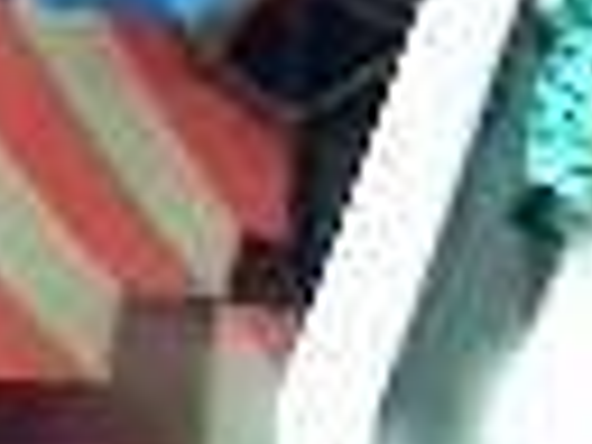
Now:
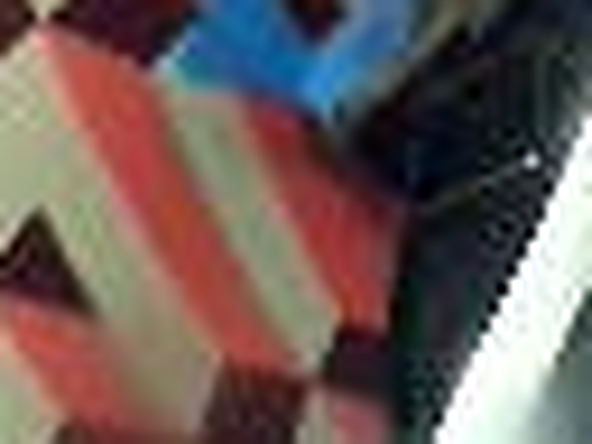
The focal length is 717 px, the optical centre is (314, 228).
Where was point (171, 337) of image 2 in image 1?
[64, 276]
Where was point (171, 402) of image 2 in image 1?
[73, 342]
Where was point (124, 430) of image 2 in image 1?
[30, 379]
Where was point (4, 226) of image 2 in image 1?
out of view
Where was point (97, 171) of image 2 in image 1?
out of view
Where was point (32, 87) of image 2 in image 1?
out of view
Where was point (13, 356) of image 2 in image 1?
out of view
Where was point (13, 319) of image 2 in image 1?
out of view
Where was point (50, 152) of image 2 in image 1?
out of view
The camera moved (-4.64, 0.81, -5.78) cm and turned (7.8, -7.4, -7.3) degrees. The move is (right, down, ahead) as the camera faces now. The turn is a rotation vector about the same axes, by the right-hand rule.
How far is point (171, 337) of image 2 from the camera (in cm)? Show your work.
In image 1: (64, 276)
Lens distortion: too large to triangulate
Depth ≈ 178.7 cm
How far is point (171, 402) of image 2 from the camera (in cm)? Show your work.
In image 1: (73, 342)
Lens distortion: too large to triangulate
Depth ≈ 166.5 cm
